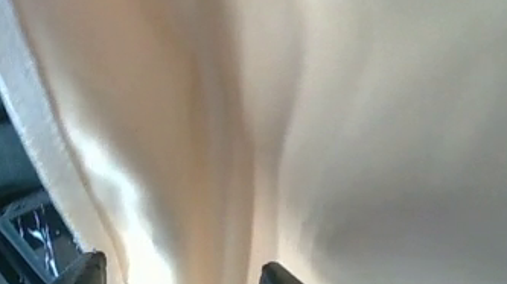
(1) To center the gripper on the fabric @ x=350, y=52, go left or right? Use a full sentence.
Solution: Compared with the jaws, the fabric @ x=350, y=52 is off to the right.
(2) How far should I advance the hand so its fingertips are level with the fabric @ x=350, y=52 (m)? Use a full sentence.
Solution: The forward distance from the fingertips along the approach axis to the fabric @ x=350, y=52 is 0.017 m.
